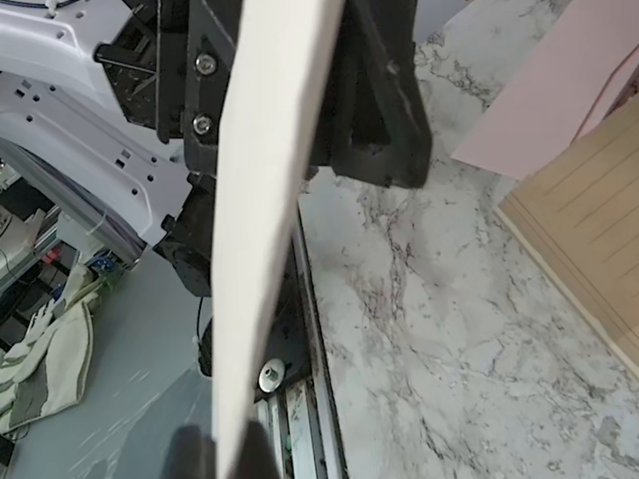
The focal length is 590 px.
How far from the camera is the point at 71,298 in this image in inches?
35.48

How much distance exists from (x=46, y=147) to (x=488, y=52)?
0.458 m

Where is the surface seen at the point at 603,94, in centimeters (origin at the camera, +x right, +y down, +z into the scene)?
(22.2, -11.3, 51.7)

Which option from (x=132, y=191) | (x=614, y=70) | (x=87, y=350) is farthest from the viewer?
(x=87, y=350)

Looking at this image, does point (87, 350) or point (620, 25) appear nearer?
point (620, 25)

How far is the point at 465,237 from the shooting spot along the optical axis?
1.729 feet

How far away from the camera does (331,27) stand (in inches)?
2.44

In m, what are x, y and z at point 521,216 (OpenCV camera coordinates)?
(0.121, -0.017, 0.405)

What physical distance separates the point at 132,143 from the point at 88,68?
0.160 meters

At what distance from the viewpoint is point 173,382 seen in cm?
65.6

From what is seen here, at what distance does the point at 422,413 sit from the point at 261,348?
1.310ft

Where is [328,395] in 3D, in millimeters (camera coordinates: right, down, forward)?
(2, 115, 524)

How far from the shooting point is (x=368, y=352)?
0.522m

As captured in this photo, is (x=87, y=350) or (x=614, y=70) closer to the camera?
(x=614, y=70)

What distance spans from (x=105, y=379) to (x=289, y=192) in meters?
0.750

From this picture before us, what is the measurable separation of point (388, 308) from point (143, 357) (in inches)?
13.30

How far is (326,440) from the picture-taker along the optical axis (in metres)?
0.495

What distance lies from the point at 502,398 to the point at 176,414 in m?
0.328

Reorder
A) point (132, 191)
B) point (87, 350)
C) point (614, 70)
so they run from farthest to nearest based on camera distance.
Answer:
point (87, 350), point (614, 70), point (132, 191)

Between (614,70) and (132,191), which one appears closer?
(132,191)

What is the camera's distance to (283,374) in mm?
547

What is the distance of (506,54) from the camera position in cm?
62.5

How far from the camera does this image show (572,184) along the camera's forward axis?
0.401m
